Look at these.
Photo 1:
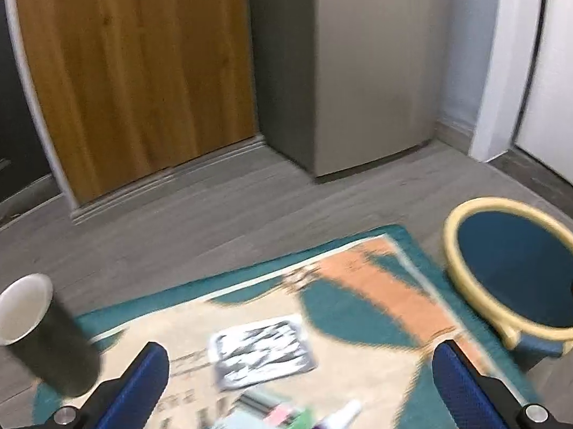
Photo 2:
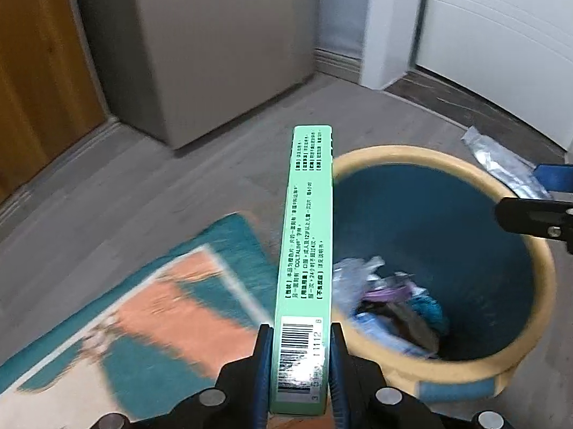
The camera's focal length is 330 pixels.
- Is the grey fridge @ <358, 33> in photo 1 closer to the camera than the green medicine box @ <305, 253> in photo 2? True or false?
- False.
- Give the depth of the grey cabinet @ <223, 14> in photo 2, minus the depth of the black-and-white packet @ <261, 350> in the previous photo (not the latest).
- 0.255 m.
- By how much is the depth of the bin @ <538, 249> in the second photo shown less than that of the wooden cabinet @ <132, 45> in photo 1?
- 0.332 m.
